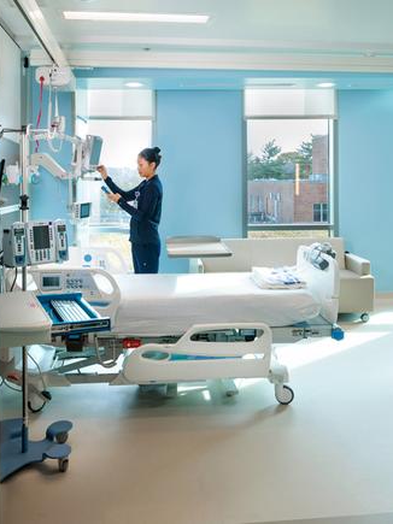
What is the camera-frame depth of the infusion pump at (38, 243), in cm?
314.6
